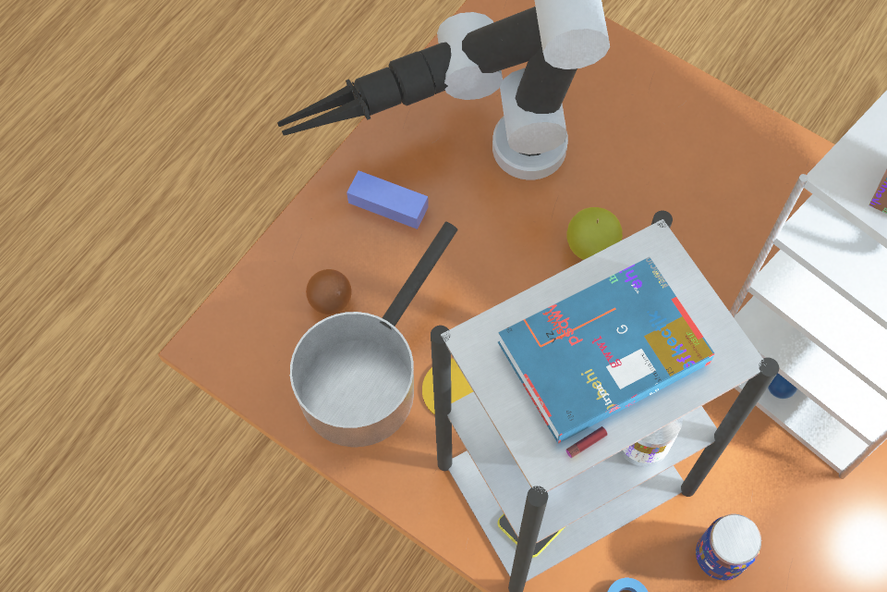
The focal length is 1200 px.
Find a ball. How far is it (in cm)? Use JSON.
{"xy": [328, 291], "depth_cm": 172.2}
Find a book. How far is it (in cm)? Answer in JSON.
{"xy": [604, 349], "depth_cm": 120.9}
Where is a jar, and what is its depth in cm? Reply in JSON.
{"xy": [728, 547], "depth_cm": 152.8}
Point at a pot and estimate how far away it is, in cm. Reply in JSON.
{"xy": [361, 366], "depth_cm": 173.7}
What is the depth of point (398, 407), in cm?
162.1
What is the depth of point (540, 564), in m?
1.61
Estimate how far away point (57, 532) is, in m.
2.35
